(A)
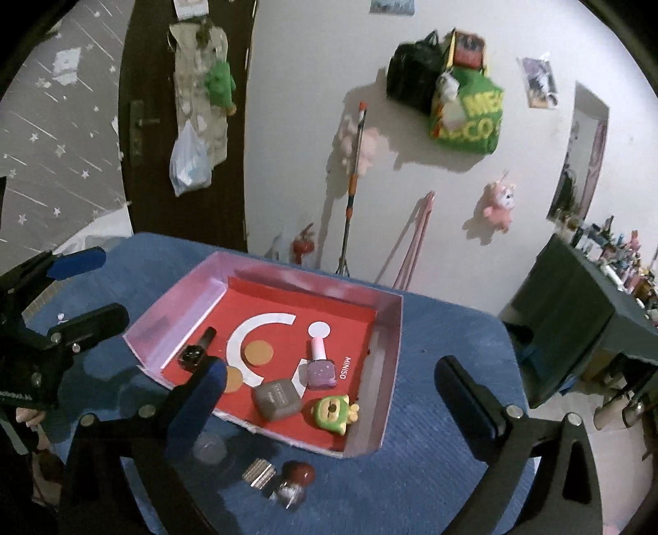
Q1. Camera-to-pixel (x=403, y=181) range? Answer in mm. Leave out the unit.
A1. 1147

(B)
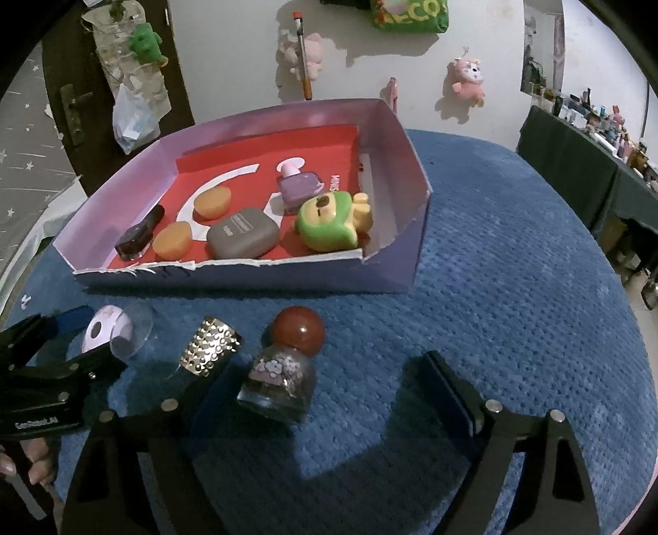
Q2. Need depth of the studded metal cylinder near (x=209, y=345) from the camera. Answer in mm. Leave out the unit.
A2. 109

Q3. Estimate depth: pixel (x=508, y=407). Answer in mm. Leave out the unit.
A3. 93

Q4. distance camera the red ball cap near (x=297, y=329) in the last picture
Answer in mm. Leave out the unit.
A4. 111

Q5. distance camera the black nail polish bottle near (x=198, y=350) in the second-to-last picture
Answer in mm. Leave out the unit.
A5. 293

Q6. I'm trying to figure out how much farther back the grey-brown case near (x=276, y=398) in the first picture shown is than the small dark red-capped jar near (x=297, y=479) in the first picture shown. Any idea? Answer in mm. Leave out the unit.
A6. 74

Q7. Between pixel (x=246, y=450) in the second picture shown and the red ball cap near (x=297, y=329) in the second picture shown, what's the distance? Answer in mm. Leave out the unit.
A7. 65

